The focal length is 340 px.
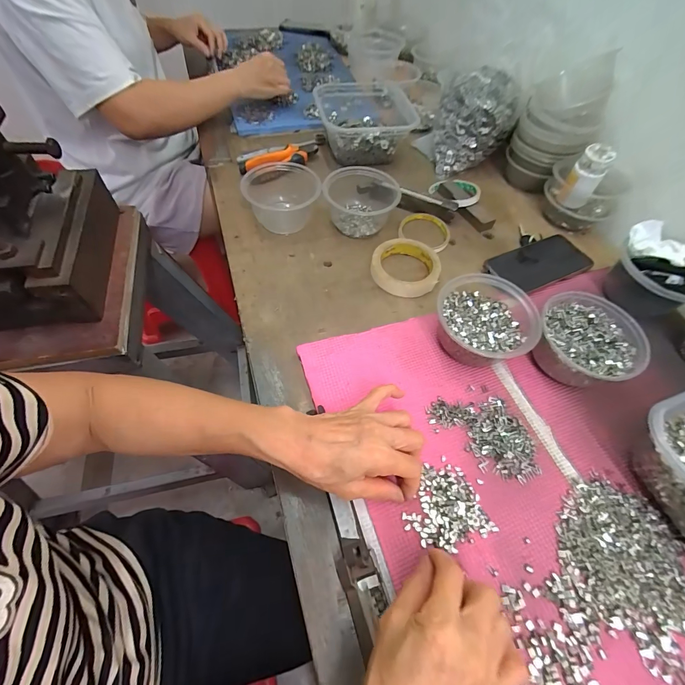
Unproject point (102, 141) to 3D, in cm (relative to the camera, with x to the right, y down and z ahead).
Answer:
(-50.4, -42.2, 71.7)

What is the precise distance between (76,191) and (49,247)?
113mm

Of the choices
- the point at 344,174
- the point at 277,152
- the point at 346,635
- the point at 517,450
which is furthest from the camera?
the point at 277,152

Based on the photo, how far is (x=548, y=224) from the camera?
0.587m

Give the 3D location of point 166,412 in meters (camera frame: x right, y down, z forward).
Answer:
(-0.155, 0.062, 0.302)

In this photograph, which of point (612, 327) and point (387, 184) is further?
point (387, 184)

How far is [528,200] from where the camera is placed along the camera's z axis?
2.062 feet

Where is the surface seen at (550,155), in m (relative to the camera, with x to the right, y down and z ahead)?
(0.358, -0.321, 0.587)

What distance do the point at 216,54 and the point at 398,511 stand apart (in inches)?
39.14

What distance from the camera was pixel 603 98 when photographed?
509 mm

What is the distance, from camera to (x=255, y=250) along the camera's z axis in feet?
1.677

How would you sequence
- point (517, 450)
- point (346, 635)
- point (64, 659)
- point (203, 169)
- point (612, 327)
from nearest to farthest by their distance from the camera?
1. point (64, 659)
2. point (346, 635)
3. point (517, 450)
4. point (612, 327)
5. point (203, 169)

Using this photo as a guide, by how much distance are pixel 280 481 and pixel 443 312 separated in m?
0.254

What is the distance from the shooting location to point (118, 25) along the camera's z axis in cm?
65.2

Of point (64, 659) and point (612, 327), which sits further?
point (612, 327)

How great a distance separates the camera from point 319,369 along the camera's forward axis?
0.401 meters

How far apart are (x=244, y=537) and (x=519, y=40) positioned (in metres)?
0.927

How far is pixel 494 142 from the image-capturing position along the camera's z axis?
24.18 inches

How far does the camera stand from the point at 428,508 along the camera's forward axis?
0.328 metres

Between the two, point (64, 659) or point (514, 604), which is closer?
point (64, 659)

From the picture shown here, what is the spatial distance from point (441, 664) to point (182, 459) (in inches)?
38.56

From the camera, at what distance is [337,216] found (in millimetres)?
548

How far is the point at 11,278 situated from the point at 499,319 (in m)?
0.583
